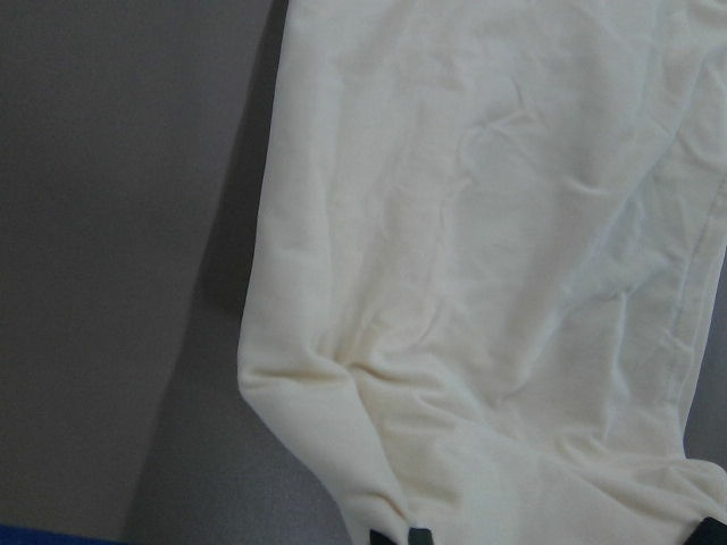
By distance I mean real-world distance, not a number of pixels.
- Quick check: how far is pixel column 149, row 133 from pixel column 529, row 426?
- Approx. 22.5 cm.
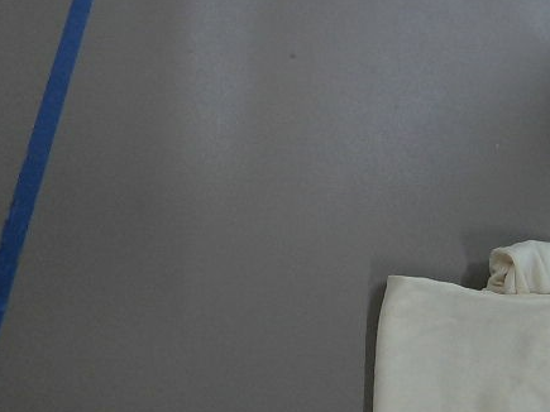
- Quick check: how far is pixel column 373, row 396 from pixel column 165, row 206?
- Approx. 14.1 cm.
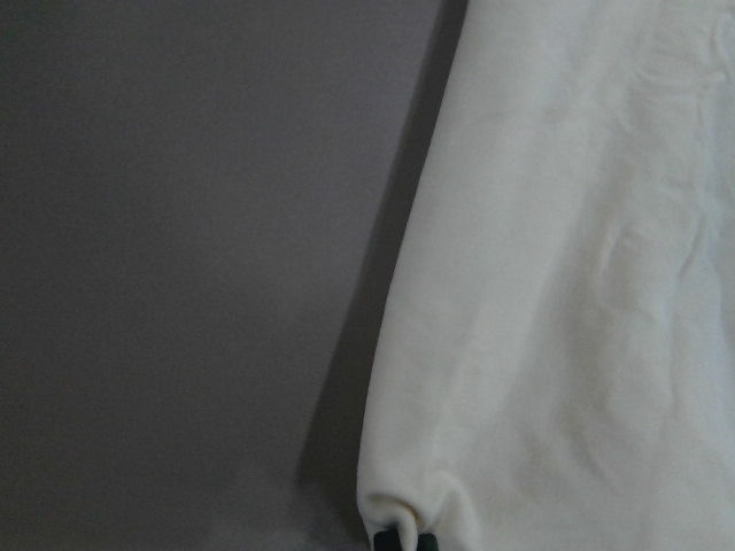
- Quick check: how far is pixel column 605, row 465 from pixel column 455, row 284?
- Approx. 8.7 cm.
